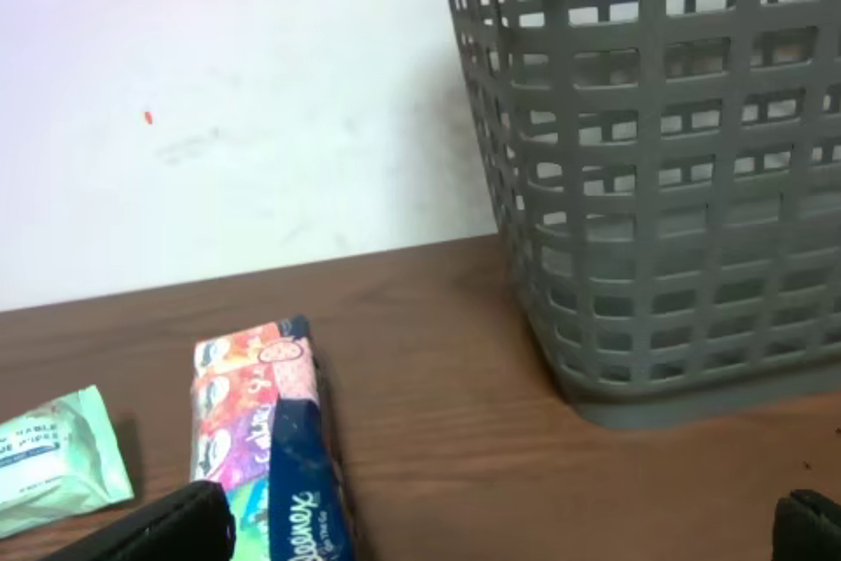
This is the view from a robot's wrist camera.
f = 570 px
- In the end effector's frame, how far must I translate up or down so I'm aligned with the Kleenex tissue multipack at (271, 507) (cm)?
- Down: 11.1 cm.
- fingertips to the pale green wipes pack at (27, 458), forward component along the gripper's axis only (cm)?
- 17.3 cm.
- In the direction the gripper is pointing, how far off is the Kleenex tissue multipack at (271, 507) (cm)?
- 11.3 cm.
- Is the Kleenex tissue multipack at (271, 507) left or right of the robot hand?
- Left.
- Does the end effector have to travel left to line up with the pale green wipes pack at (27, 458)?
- Yes.
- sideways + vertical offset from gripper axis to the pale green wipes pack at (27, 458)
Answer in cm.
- Left: 26.2 cm / down: 13.6 cm.
